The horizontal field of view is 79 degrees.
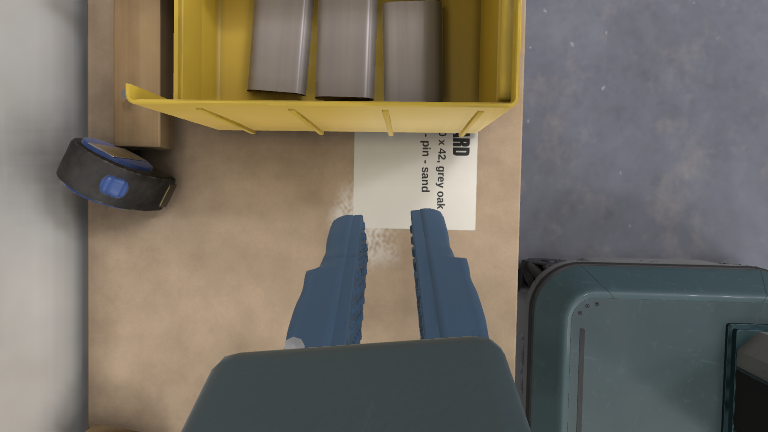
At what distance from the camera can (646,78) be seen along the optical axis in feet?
3.806

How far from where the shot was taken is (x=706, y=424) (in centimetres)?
92.5

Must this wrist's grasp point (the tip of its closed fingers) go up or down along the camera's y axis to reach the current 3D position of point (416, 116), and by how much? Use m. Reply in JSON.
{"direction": "up", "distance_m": 0.072}

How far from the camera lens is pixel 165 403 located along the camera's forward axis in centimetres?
41.7

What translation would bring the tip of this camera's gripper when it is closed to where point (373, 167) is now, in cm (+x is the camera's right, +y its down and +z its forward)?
(-1.1, -4.8, 23.2)

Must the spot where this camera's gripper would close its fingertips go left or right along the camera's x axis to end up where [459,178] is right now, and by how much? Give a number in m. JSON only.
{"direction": "right", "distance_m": 0.063}

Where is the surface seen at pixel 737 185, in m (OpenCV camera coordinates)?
(0.876, -0.076, 1.158)

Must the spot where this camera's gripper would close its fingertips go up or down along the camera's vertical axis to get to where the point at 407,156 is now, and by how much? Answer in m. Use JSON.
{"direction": "up", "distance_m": 0.057}

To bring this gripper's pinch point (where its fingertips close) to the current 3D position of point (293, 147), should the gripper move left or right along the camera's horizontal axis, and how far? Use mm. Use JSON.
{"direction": "left", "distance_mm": 80}

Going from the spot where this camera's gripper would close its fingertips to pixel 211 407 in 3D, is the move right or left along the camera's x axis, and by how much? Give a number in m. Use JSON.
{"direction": "left", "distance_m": 0.018}

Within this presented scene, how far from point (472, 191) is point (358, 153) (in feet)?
0.337

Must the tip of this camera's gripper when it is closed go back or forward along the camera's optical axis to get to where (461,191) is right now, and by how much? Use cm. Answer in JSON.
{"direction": "forward", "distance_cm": 22.9}

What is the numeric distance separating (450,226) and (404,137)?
0.281 feet

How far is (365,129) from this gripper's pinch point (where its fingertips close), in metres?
0.226

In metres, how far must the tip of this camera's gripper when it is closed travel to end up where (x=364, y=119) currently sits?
0.175

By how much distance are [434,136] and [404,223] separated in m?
0.078

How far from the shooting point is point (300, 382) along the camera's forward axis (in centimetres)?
4.5

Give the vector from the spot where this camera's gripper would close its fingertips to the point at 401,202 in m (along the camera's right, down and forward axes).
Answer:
(0.013, -0.018, 0.232)

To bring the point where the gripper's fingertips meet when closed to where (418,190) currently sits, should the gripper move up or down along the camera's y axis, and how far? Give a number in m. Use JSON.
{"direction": "up", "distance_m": 0.028}

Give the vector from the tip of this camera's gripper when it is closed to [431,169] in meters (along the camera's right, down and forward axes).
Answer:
(0.039, -0.046, 0.230)
